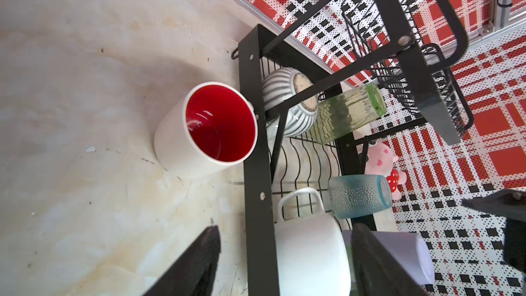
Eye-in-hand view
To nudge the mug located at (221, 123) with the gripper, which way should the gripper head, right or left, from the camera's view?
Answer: left
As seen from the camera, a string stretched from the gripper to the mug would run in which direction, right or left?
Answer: left
